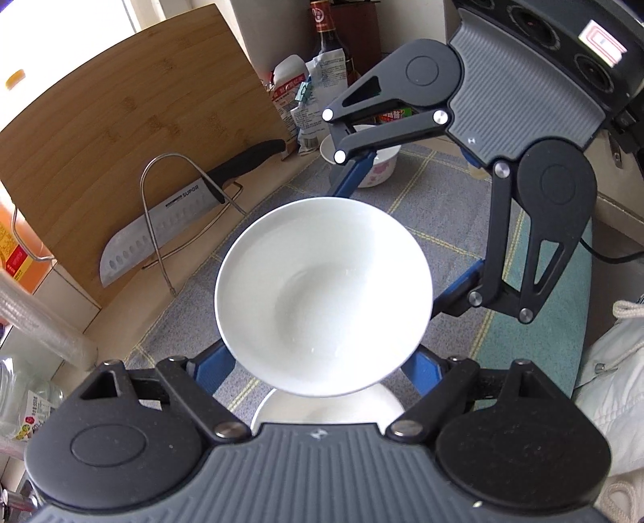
Measured from the camera, pixel (411, 128) is 13.5cm away.
Measured from the camera, pixel (357, 305) is 17.0cm away.
Measured from the camera, pixel (187, 91) is 30.2cm away.
Measured from the camera, pixel (462, 389) is 7.8cm away.
Measured from the camera, pixel (222, 182) is 35.1cm away.
Measured from the camera, pixel (487, 375) is 9.3cm away.
